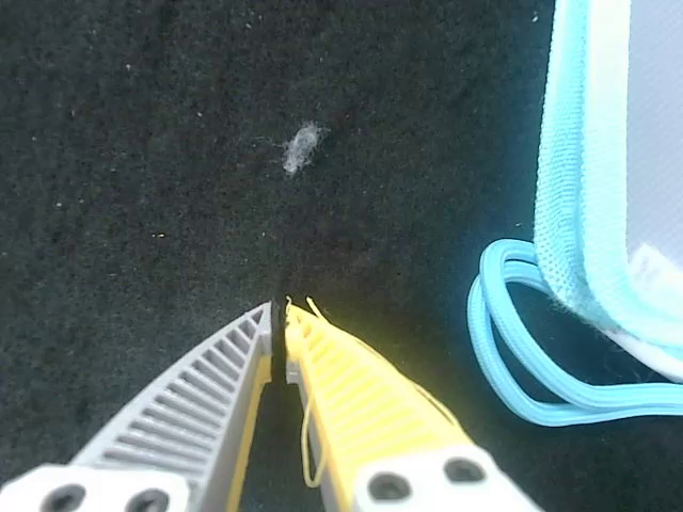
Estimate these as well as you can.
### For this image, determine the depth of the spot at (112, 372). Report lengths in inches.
5.6 in

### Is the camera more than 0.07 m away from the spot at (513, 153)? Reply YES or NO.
YES

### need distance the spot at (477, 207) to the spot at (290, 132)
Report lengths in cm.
6.3 cm

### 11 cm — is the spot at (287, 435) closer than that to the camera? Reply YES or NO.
NO

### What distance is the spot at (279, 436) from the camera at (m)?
0.143 m

